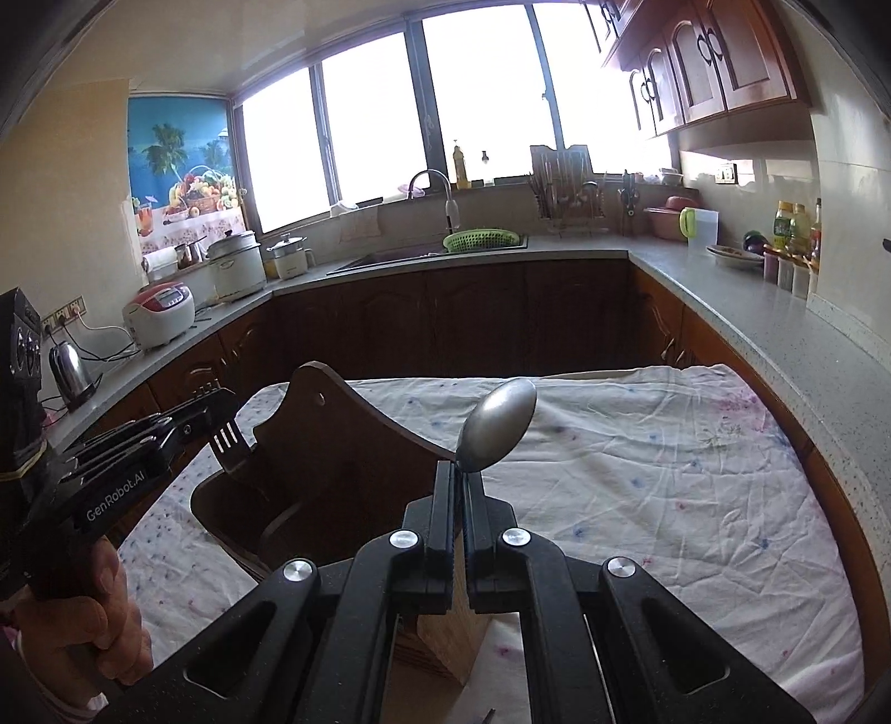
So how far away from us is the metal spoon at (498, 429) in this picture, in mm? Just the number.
106
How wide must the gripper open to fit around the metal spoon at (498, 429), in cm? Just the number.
1.8
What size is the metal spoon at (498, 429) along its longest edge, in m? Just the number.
0.038
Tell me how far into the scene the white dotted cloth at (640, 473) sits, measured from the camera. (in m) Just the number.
0.276
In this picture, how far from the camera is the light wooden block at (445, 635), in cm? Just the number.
11.4
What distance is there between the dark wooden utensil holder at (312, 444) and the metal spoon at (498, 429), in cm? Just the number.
9.9
